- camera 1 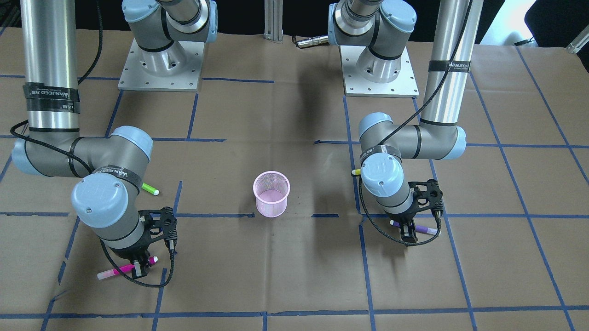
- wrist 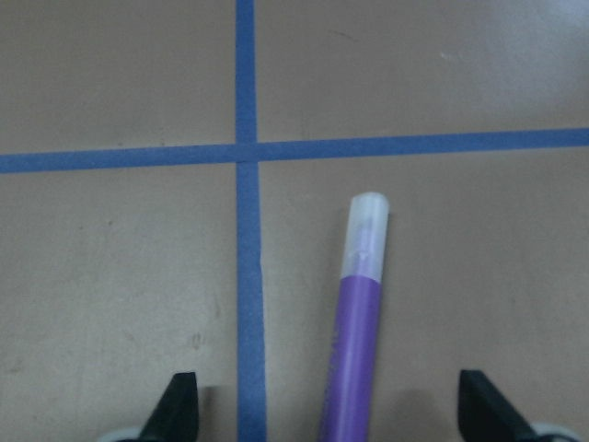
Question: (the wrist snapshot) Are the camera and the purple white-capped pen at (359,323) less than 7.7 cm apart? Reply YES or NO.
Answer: NO.

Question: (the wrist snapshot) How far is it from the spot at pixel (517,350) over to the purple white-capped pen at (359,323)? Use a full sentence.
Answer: Measured in 3D, the distance from the spot at pixel (517,350) to the purple white-capped pen at (359,323) is 6.1 cm.

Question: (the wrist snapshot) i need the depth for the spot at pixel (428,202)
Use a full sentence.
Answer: The z-distance from the camera to the spot at pixel (428,202) is 18.4 cm.

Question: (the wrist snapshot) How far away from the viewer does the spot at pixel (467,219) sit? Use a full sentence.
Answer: The spot at pixel (467,219) lies at roughly 18.1 cm from the camera.

